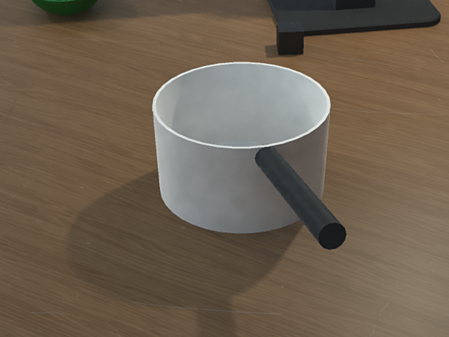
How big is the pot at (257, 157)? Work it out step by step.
Actual size ≈ 16.2 cm
Opposite edges: (157, 167), (326, 151)
Size in the image = √((326 − 157)² + (167 − 151)²) = 170 px
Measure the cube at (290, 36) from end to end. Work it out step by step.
Actual size ≈ 4.3 cm
Opposite edges: (290, 21), (290, 54)
Size in the image = 54 − 21 = 33 px
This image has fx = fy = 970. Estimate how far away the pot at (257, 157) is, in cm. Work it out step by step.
Depth = focal length × actual size ÷ size in the image = 970 × 16.2 ÷ 170 = 92.4 cm
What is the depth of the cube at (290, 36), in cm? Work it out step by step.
Depth = focal length × actual size ÷ size in the image = 970 × 4.3 ÷ 33 = 126.4 cm
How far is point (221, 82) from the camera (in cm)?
100.1
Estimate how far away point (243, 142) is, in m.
1.036
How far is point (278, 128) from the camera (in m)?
1.020
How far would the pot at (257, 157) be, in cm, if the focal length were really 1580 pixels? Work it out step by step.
Depth = focal length × actual size ÷ size in the image = 1580 × 16.2 ÷ 170 = 150.6 cm
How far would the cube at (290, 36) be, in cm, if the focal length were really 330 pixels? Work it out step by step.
Depth = focal length × actual size ÷ size in the image = 330 × 4.3 ÷ 33 = 43.0 cm
